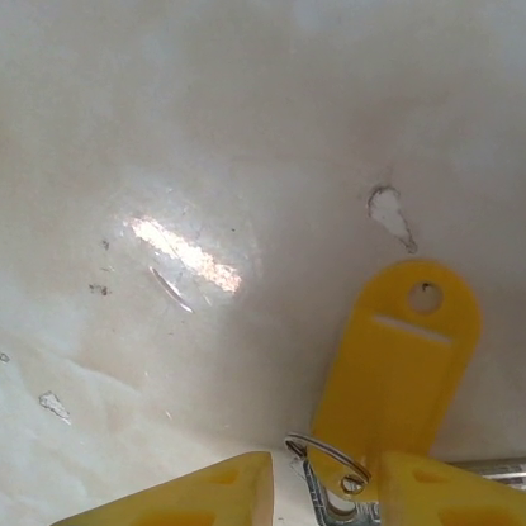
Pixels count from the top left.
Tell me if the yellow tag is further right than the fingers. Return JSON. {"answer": true}
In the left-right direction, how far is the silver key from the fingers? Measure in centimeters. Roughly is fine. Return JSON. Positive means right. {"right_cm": 4}
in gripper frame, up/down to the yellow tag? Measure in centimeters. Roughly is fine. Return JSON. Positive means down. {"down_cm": -2}
